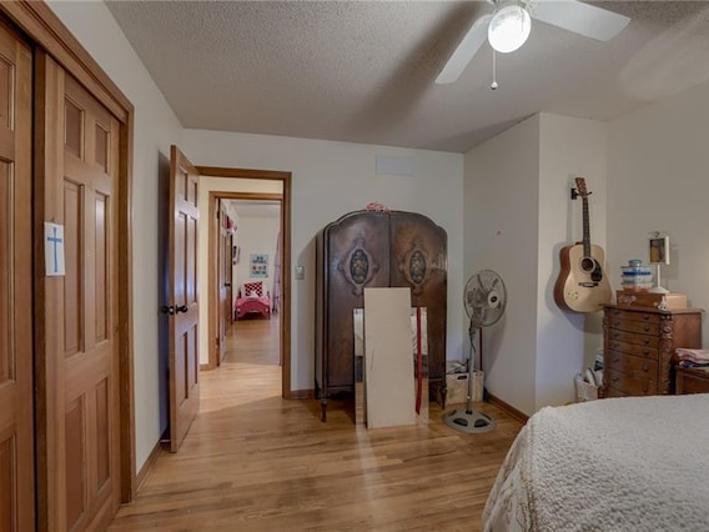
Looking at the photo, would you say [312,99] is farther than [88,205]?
Yes

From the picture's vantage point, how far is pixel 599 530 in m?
0.72

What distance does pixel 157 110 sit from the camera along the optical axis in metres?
2.32

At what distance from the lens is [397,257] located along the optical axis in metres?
2.87

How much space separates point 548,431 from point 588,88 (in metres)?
2.22

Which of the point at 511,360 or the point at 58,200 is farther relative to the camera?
the point at 511,360

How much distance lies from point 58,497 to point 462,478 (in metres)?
1.88

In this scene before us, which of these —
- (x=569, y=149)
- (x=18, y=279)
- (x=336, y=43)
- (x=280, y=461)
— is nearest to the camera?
(x=18, y=279)

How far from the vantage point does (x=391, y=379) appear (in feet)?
8.87

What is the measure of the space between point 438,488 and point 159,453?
1784mm

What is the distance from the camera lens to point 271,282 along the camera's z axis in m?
8.58

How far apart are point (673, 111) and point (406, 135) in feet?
6.16

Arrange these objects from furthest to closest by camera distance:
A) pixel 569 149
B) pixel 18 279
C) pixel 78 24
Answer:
pixel 569 149 → pixel 78 24 → pixel 18 279

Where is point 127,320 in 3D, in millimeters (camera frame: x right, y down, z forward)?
(-1162, 280, 1809)

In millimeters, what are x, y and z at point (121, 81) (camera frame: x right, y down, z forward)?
(-1161, -923, 1760)

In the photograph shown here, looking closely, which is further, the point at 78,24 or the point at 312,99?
the point at 312,99

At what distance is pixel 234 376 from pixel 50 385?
2.72 m

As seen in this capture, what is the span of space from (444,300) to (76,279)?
2.48m

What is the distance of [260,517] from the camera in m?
1.71

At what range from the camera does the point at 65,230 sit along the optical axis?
134 cm

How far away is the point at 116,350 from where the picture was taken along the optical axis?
1783 mm

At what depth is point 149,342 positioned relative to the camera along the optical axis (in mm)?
2183

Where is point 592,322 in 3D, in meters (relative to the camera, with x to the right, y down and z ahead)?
(1.92, 0.46, 2.67)
